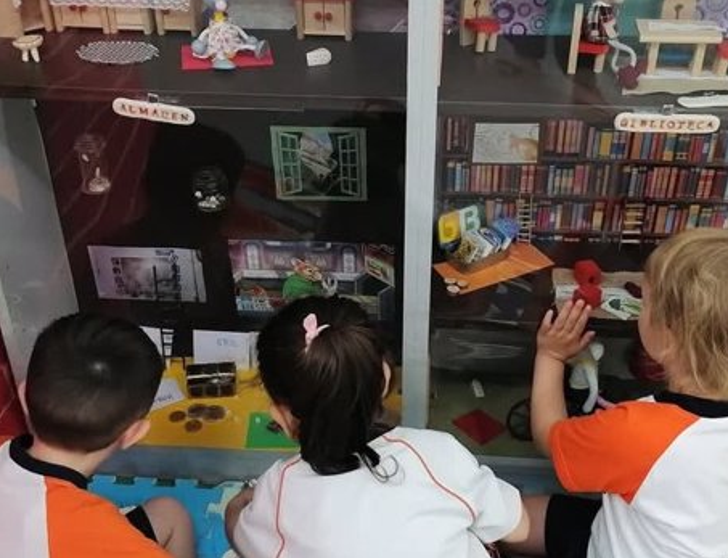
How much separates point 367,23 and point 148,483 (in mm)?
964

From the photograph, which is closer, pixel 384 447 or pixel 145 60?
pixel 384 447

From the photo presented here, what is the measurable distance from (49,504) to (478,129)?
2.97ft

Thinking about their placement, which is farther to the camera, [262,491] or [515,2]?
[515,2]

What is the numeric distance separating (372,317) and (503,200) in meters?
0.35

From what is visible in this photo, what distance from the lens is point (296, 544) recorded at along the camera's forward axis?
125cm

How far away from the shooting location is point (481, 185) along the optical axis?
173cm

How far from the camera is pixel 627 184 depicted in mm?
1742

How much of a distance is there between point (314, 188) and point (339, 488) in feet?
2.51

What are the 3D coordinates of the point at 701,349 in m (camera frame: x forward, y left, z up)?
(1.25, -0.44, -0.09)

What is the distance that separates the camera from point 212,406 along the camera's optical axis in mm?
1947

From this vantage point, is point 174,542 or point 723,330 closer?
point 723,330

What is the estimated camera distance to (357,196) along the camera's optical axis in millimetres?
1844

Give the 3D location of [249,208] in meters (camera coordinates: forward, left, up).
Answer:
(1.88, 0.22, 0.14)

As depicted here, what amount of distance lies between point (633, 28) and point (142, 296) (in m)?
1.08

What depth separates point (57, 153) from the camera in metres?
1.86

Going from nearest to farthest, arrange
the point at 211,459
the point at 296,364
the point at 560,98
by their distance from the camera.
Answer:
the point at 296,364 < the point at 560,98 < the point at 211,459

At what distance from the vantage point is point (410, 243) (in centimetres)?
154

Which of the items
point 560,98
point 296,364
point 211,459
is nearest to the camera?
point 296,364

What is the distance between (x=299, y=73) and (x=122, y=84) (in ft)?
0.89

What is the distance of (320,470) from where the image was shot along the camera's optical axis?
1.24 metres

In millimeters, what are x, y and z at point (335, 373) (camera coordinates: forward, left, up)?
(1189, 35, -116)

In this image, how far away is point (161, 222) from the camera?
1916mm
